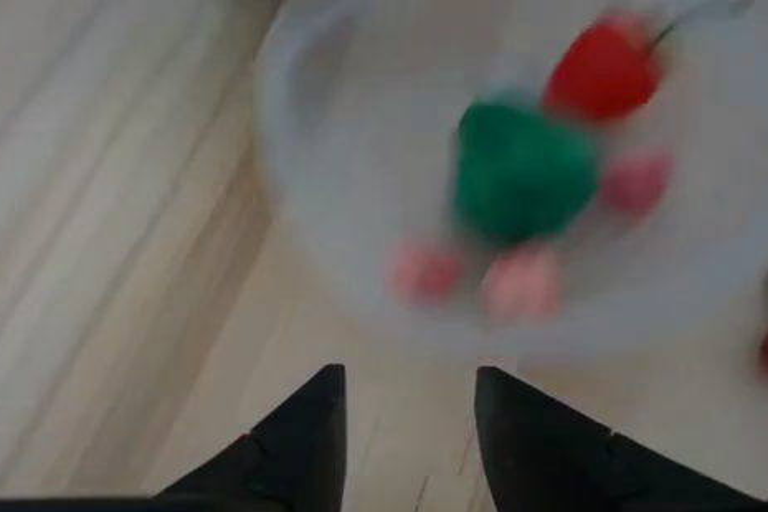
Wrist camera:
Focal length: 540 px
### How far do I shift left or right to line up with the red toy fruit at (606, 80) (cm)?
8.3 cm to the right

### Can you tell how far the red toy fruit at (606, 80) is from the camera (cm)?
~20.3 cm

### in the cam frame, jaws up or down toward the red toy fruit at (606, 80)
up

